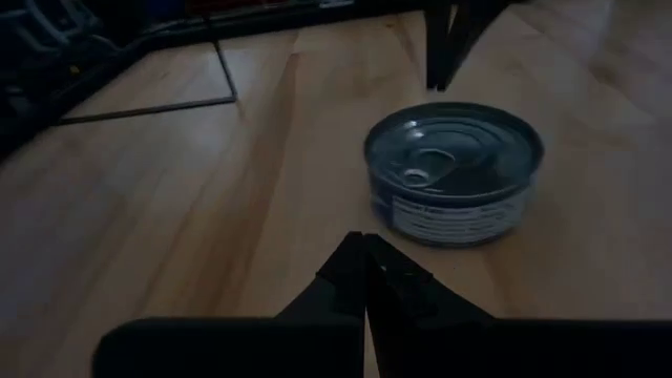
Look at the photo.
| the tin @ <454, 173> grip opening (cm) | 7.2 |
